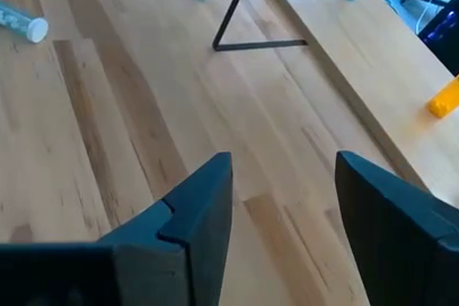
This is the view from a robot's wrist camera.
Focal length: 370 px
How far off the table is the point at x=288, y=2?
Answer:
roughly 145 millimetres
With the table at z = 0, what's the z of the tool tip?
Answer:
roughly 252 millimetres
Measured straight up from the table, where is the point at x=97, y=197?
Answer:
roughly 0 millimetres
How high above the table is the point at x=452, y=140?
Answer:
roughly 146 millimetres
